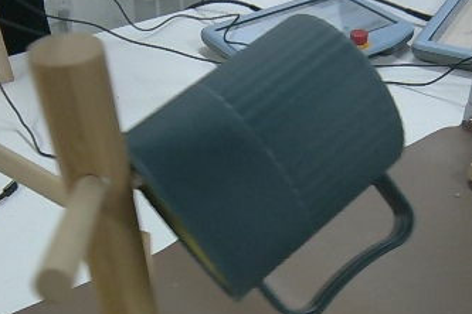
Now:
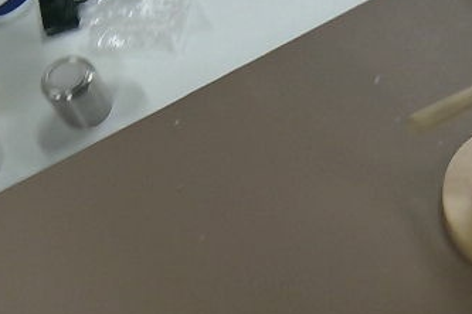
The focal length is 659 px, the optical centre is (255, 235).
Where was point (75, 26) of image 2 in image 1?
out of view
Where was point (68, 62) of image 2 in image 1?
out of view
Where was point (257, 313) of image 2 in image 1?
out of view
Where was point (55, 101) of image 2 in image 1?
out of view
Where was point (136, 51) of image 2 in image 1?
out of view
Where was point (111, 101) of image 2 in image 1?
out of view
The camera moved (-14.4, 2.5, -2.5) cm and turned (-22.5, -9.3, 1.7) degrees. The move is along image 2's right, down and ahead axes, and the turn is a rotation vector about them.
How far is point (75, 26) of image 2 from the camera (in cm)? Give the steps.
Match in image 1: out of view, so can't triangulate
Estimated depth ≈ 74.9 cm
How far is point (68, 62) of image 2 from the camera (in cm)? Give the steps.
Match in image 1: out of view, so can't triangulate
Estimated depth ≈ 67.9 cm
